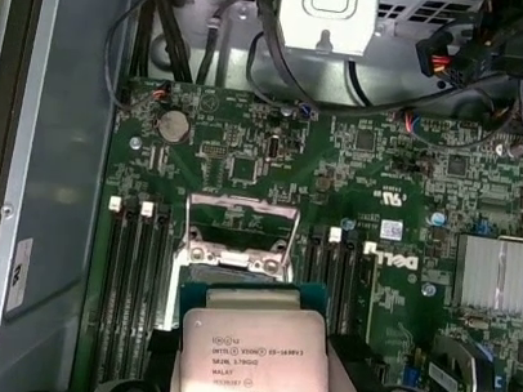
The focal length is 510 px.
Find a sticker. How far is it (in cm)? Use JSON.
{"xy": [21, 276], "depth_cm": 22.4}
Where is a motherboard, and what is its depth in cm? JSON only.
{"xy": [447, 250], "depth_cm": 31.3}
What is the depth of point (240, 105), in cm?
33.4
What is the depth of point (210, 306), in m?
0.155
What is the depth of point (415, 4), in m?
0.308
